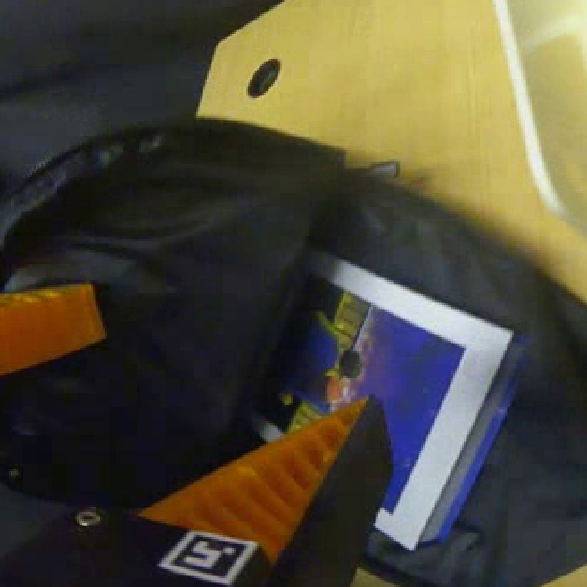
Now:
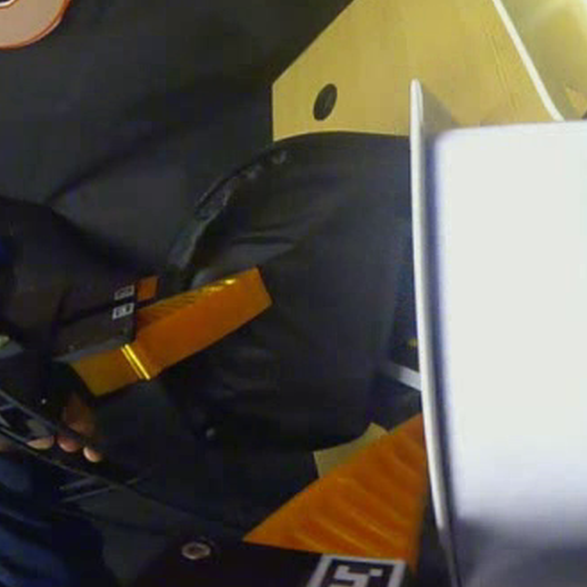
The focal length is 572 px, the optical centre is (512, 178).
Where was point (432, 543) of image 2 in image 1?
on the gripper
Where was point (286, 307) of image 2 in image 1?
[117, 356]
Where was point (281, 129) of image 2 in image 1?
[209, 98]
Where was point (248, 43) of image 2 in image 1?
out of view
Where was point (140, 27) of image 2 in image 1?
out of view
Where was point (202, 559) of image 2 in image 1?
on the gripper
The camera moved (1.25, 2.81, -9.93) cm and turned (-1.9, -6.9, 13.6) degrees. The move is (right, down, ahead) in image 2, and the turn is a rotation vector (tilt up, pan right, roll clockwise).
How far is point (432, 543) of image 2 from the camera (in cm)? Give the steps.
Match in image 1: it moves with the camera, so can't triangulate
Depth by eye ≈ 8.4 cm
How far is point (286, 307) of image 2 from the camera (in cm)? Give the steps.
Match in image 1: (117, 356)
Lens distortion: too large to triangulate
Depth by eye ≈ 31.3 cm
